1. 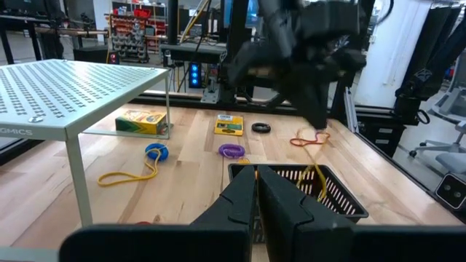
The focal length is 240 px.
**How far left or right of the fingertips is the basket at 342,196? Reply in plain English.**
Something like 134 millimeters to the right.

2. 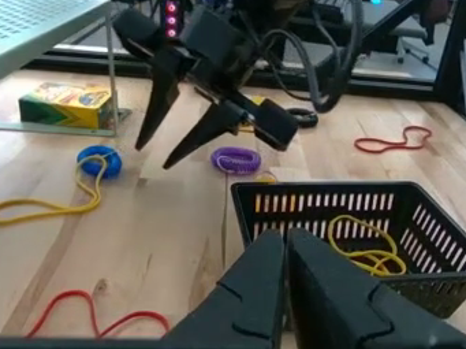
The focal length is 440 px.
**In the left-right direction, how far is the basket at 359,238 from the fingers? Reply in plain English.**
From here, 83 millimeters to the right.

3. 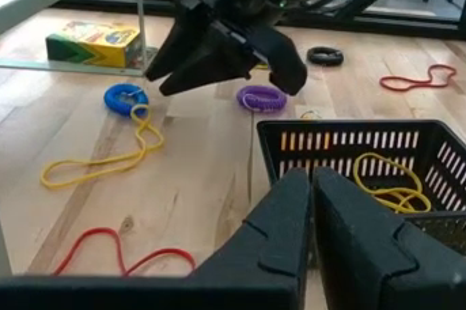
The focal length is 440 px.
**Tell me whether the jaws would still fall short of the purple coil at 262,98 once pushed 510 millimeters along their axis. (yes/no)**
no

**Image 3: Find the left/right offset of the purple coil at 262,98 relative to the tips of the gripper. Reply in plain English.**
About 21 millimeters to the left.

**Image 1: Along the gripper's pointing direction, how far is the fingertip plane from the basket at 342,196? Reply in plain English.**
It's 172 millimeters.

